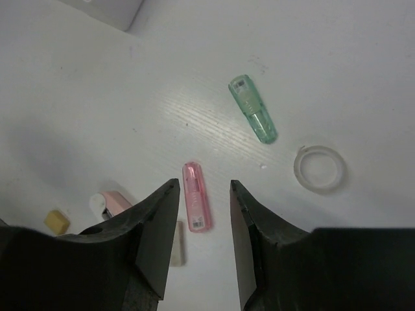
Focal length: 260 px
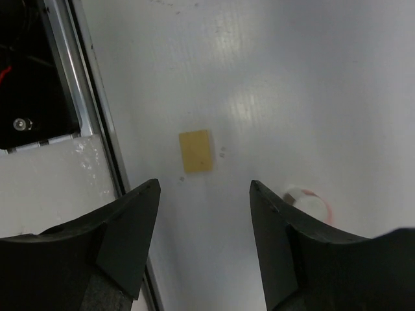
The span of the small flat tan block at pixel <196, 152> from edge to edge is 24 millimeters.
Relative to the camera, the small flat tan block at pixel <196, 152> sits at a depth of 196 millimeters.
